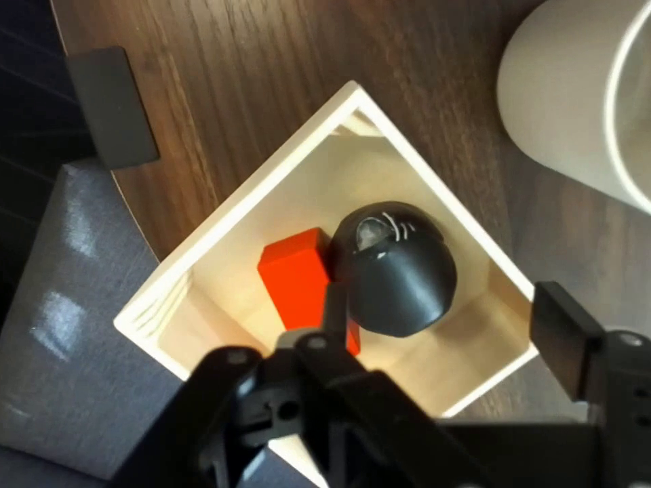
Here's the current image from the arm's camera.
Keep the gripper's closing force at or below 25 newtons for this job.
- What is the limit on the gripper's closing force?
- The closing force limit is 25 newtons.
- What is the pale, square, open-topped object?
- A wooden box
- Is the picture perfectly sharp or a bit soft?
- A bit soft
- How far is the pale grey mug at (559,114) from where the picture was taken (mm)? Answer in a sentence.
- The depth is 159 mm.
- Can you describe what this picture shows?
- A dark gripper is over an open wooden box holding a red block and a shiny black rounded object, with a pale cup nearby on a brown wooden table.
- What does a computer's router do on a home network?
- It passes data between the devices at home and the internet.
- Am I right that the wooden box at (245,200) is closer to the camera than the dark bracket at (112,108), or not? Return a boolean.
- True
- Depth to point (338,364), please. (in mm) Answer in a sentence.
- It's 112 mm away.
- Compare the depth of the brown table at (241,81) and point (367,450). Which is farther? Answer in a sentence.
- That's the brown table at (241,81).
